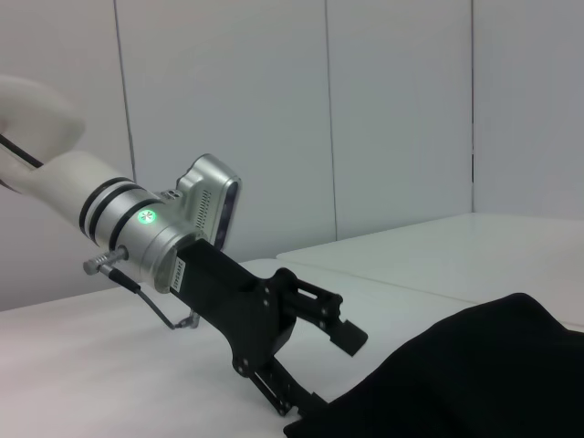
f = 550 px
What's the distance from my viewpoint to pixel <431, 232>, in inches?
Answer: 43.8
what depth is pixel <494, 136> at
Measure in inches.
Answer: 48.5
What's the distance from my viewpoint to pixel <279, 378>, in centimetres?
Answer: 40.2
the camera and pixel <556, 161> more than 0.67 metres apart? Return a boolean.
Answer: true
